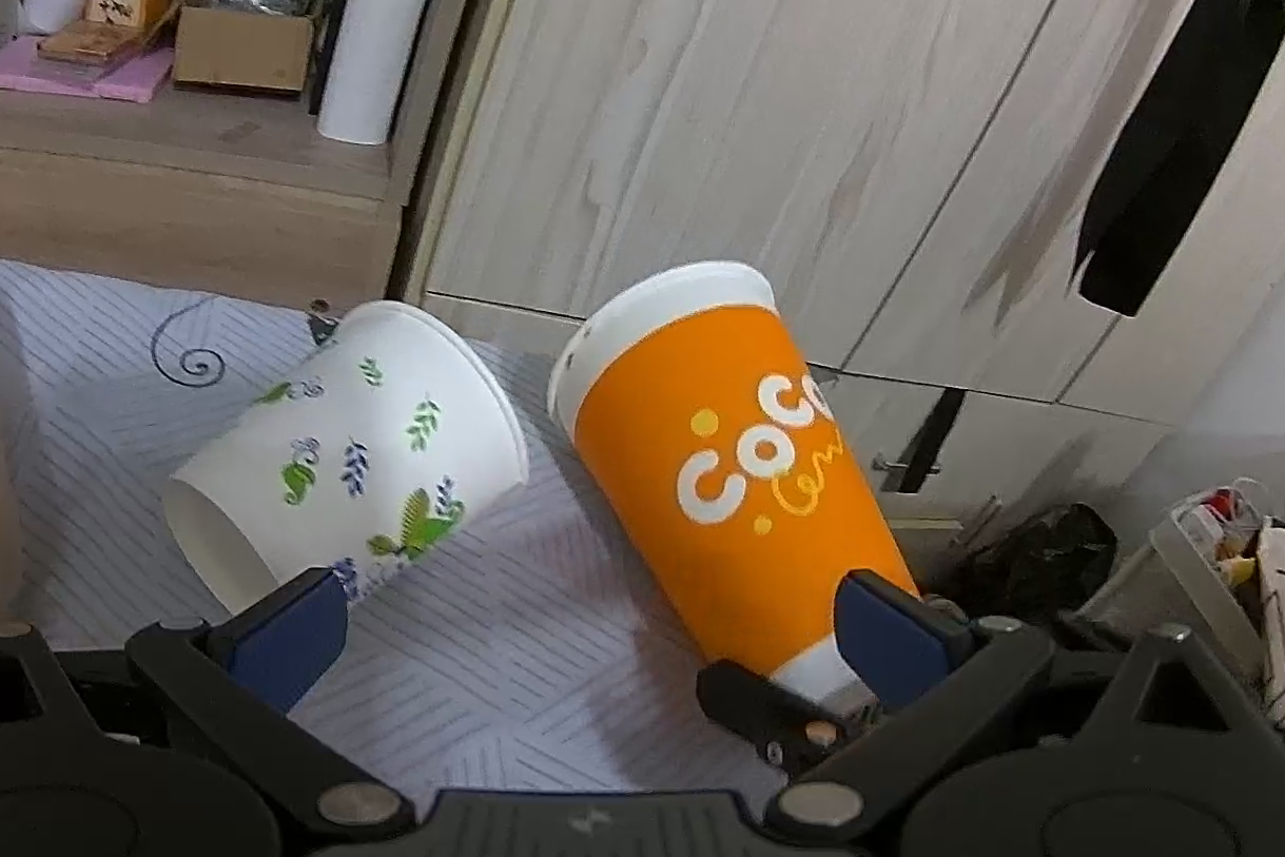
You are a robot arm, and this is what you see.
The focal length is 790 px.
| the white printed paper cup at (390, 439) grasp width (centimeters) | 5.6 |
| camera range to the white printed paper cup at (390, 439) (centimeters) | 18.8 |
